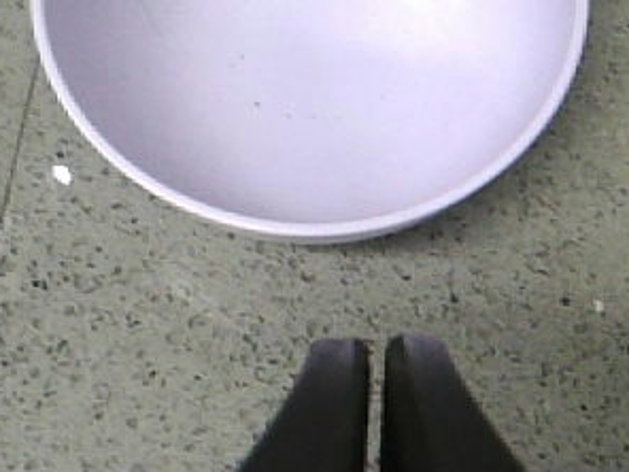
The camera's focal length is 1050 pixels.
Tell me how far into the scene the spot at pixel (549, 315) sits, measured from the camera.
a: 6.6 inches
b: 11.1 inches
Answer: b
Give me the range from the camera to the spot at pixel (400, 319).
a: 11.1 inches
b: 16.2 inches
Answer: a
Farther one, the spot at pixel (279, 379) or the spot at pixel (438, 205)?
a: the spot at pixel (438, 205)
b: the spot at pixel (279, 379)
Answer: b
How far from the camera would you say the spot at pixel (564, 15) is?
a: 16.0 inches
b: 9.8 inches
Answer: b
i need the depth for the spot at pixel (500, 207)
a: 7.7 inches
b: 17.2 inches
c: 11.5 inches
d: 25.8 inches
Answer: c
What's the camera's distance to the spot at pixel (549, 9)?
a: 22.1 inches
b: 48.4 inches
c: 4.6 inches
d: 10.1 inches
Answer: d
